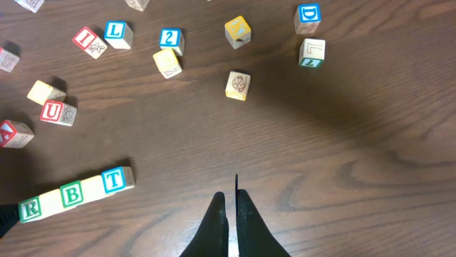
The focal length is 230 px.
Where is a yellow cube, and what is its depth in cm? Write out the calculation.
Position in the image: (165, 58)
Endpoints: (161, 51), (173, 76)
Span in the image = sqrt((173 - 161)^2 + (76 - 51)^2) = 28 px
Physical span ≈ 4.0 cm
Distance from the camera = focal length * physical span / span in the image = 230 * 4.0 / 28 = 32.9 cm
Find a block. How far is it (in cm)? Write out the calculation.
Position in the image: (238, 31)
Endpoints: (231, 20), (244, 43)
Span in the image = sqrt((244 - 231)^2 + (43 - 20)^2) = 26 px
Physical span ≈ 3.9 cm
Distance from the camera = focal length * physical span / span in the image = 230 * 3.9 / 26 = 34.5 cm
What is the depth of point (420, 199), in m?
0.319
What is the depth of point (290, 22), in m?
0.377
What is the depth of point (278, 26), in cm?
37.6
